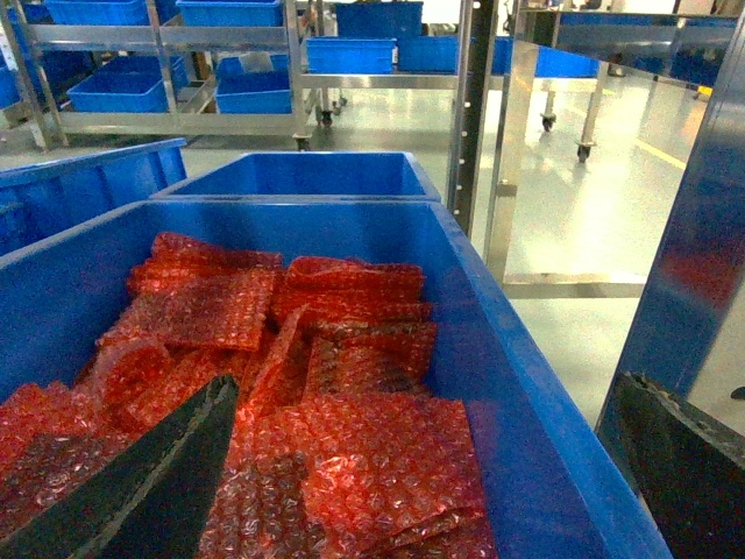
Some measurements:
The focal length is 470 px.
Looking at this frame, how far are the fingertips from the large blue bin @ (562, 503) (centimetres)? That's about 8.5 cm.
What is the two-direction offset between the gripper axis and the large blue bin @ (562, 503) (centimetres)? It's 5.0 cm to the right and 6.6 cm down.
